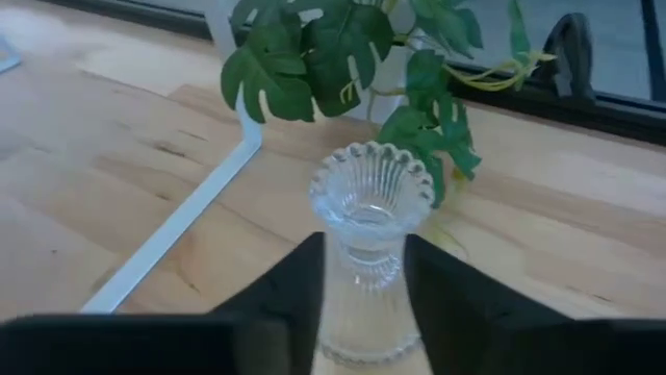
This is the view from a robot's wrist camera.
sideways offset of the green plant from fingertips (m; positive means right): -0.03
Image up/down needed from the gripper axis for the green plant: up
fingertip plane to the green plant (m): 0.10
